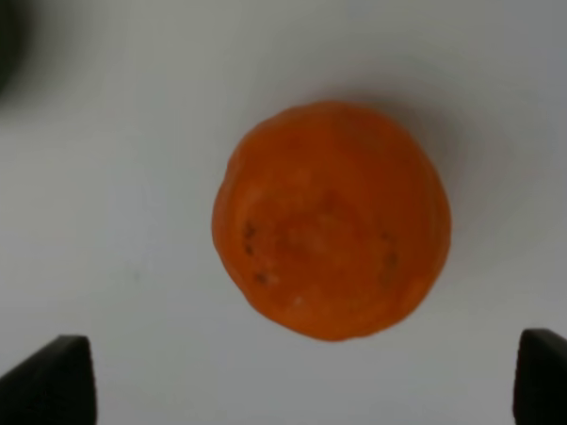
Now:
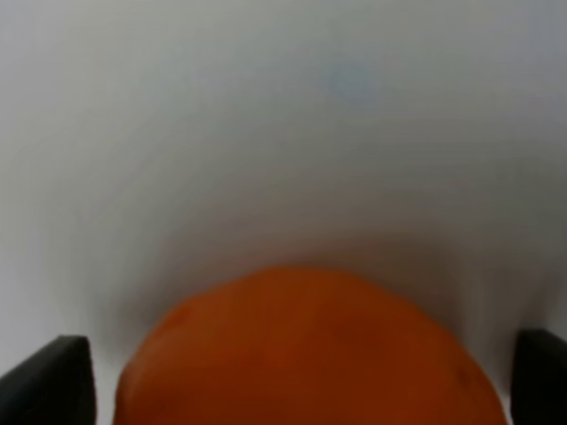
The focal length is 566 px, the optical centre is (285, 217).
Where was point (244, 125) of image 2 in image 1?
[284, 33]
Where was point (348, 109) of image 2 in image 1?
[342, 21]
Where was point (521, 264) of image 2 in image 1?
[447, 117]
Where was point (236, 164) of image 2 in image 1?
[279, 57]
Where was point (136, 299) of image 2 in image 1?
[215, 150]
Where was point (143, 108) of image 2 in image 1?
[228, 24]
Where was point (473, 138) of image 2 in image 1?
[413, 36]
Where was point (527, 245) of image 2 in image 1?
[450, 104]
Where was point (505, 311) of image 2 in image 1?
[440, 150]
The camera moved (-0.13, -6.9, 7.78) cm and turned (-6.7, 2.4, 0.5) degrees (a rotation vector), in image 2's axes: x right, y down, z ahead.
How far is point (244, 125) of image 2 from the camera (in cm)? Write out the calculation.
Match in image 1: (284, 33)
Lens distortion: small
Without the rotation = (284, 33) rotated by (6.7, -2.4, -0.5) degrees = (258, -44)
Shift in y = -44 - 125 = -169 px
Pixels from centre = -44 - 217 = -261 px
Depth = (focal length · move down - pixels from centre · move ahead) / shift = (566 · (-6.9) - (-261) · 7.78) / (-169) = (-3905.4 - (-2030.58)) / (-169) = -1874.82 / (-169) = 11.1 cm
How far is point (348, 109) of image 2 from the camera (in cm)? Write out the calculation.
Match in image 1: (342, 21)
Lens distortion: small
Without the rotation = (342, 21) rotated by (6.7, -2.4, -0.5) degrees = (318, -56)
Shift in y = -56 - 109 = -165 px
Pixels from centre = -56 - 217 = -273 px
Depth = (focal length · move down - pixels from centre · move ahead) / shift = (566 · (-6.9) - (-273) · 7.78) / (-165) = (-3905.4 - (-2123.94)) / (-165) = -1781.46 / (-165) = 10.8 cm
